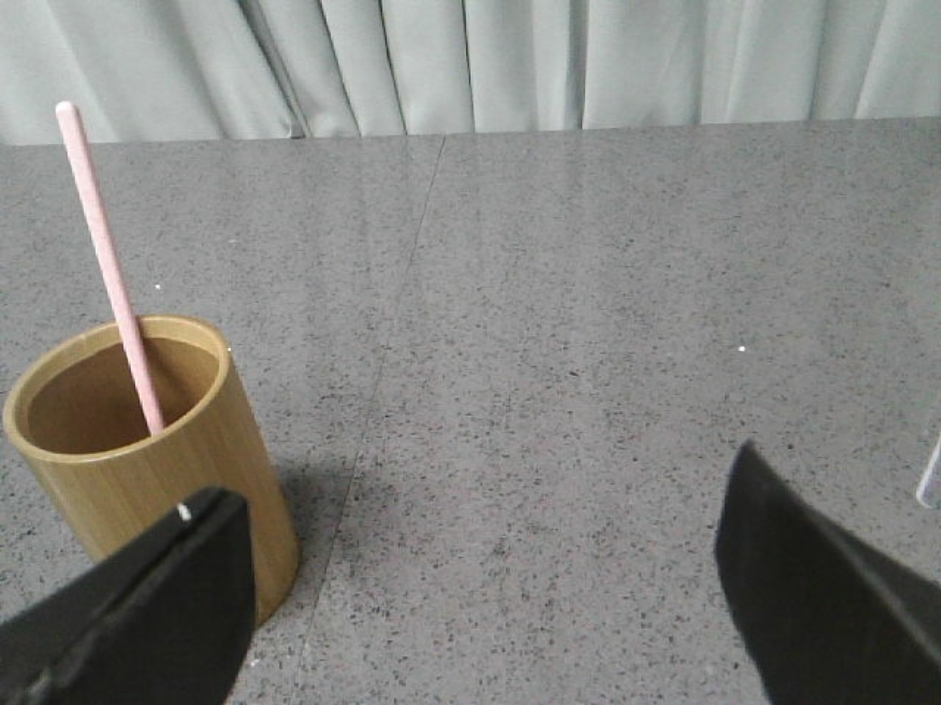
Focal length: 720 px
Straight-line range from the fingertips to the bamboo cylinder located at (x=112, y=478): 18.5 centimeters.
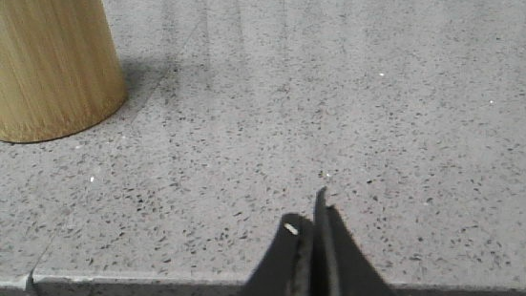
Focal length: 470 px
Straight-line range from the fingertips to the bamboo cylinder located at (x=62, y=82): 19.4 centimeters.
